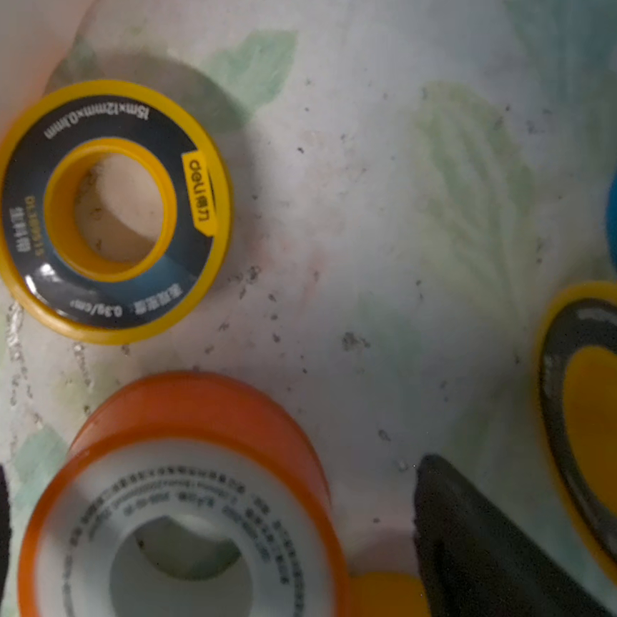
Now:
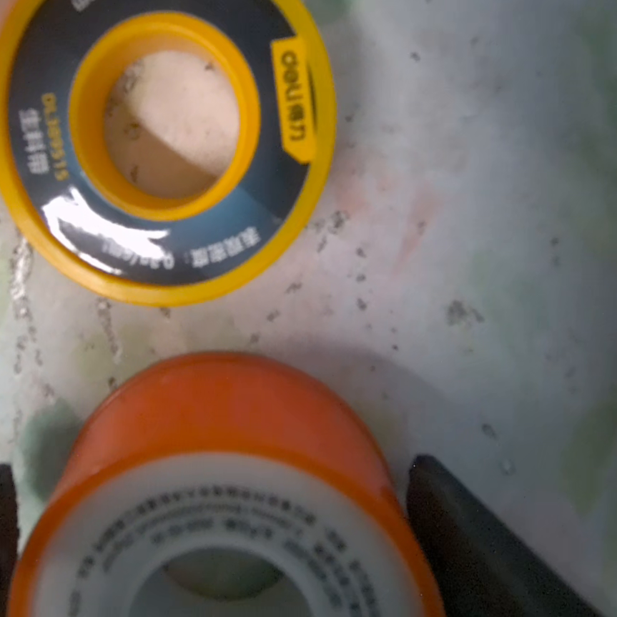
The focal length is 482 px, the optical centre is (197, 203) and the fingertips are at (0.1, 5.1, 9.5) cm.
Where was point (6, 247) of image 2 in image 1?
[3, 305]
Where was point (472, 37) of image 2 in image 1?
[341, 134]
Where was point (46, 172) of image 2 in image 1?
[28, 251]
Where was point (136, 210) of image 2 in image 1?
[93, 275]
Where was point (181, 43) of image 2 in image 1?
[122, 156]
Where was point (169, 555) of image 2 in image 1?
[137, 523]
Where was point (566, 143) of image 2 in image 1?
[418, 208]
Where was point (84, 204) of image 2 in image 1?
[54, 273]
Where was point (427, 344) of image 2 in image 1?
[329, 367]
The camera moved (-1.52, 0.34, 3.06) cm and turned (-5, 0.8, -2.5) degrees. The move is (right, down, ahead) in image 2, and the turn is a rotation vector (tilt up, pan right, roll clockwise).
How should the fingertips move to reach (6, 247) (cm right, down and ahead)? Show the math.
Match in image 1: (3, 305)
Lens distortion: small
Without the rotation = (3, 305) rotated by (5, -0.8, 2.5) degrees = (-5, 254)
Shift in x = -5 - 6 = -11 px
Pixels from centre = -5 - 197 = -202 px
Depth = (focal length * move right - pixels from centre * move ahead) / shift = (482 * (-1.52) - (-202) * 3.06) / (-11) = (-732.64 - (-618.12)) / (-11) = -114.52 / (-11) = 10.4 cm
Right of the camera = (x - centre x) * depth / focal length = (6 - 197) * 10.4 / 482 = -4.1 cm
Down from the camera = (y - centre y) * depth / focal length = (247 - 203) * 10.4 / 482 = 0.9 cm
From the fingertips = (right, down, depth) - fingertips = (-4.1, 0.9, 10.4) - (0.1, 5.1, 9.5) = (-4.2, -4.2, 0.9) cm
Between the fingers? no
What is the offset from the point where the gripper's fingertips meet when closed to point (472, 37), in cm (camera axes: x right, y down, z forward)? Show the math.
Match in image 1: (341, 134)
Lens distortion: small
Without the rotation = (341, 134) rotated by (5, -0.8, 2.5) degrees = (340, 97)
Shift in x = 340 - 472 = -132 px
Pixels from centre = 340 - 197 = 143 px
Depth = (focal length * move right - pixels from centre * move ahead) / shift = (482 * (-1.52) - 143 * 3.06) / (-132) = (-732.64 - 437.58) / (-132) = -1170.22 / (-132) = 8.9 cm
Right of the camera ~ 5.1 cm
Down from the camera ~ -2.9 cm
From the fingertips = (right, down, depth) - fingertips = (5.1, -2.9, 8.9) - (0.1, 5.1, 9.5) = (5.0, -8.0, -0.6) cm
Between the fingers? no
